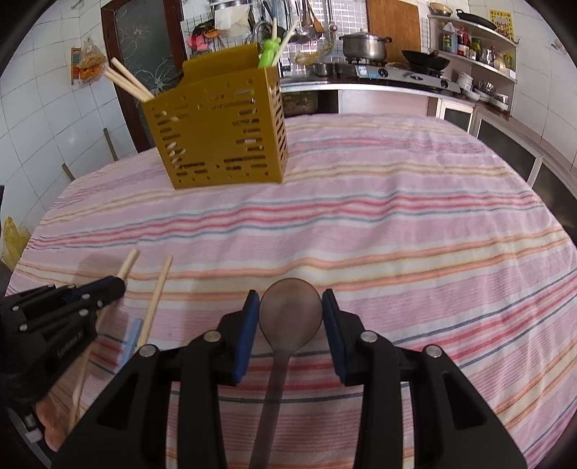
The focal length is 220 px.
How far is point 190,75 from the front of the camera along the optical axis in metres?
0.21

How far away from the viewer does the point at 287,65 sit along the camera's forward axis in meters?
1.07

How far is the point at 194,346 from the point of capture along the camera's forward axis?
6.6 cm

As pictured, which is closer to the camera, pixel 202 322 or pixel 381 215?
pixel 202 322

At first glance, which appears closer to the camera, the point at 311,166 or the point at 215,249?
the point at 215,249

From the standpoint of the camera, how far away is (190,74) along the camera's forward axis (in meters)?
0.21

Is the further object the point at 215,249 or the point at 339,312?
the point at 215,249

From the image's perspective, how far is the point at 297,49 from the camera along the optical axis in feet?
3.35

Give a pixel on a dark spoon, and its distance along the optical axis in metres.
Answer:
[290,310], 0.111 metres

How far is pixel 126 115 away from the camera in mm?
1174

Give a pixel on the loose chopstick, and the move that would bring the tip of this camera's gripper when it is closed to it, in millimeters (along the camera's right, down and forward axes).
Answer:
(154,303), offset (-108, 16, 18)

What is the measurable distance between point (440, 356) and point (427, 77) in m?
1.36

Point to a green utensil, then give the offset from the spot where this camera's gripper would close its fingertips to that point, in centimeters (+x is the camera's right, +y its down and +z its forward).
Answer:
(268,52), offset (-2.5, -24.5, 5.8)

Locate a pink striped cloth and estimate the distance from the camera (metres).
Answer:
(397, 224), 0.174 metres

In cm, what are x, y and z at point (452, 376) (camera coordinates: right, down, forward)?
(5.3, 4.5, 4.6)

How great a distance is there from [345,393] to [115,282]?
191mm

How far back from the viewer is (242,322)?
0.08 m

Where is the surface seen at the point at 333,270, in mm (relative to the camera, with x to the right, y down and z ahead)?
(31, 23, 154)

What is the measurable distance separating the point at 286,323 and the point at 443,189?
0.22m

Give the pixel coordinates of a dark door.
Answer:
(144, 47)

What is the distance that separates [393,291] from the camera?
136 millimetres

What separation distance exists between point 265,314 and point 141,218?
215mm
